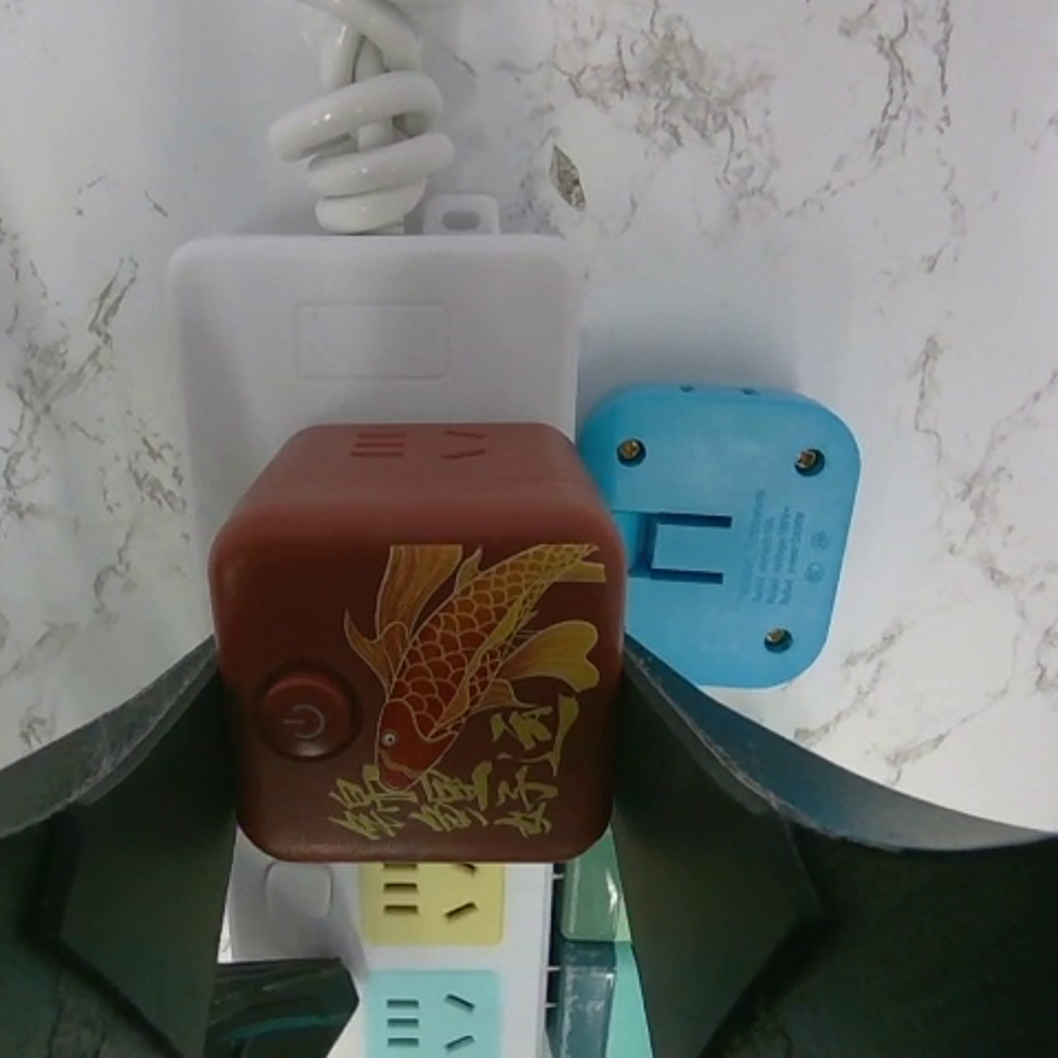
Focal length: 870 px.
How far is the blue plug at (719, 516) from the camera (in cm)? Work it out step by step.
Physical size ≈ 6.6 cm
Edges: (719, 386), (719, 684)
Size in pixels = 684 − 386 = 298 px
Distance = focal length × physical size ÷ size in pixels = 870 × 6.6 ÷ 298 = 19.3 cm
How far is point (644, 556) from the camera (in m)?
0.186
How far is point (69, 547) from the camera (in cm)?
20.8
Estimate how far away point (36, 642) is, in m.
0.216
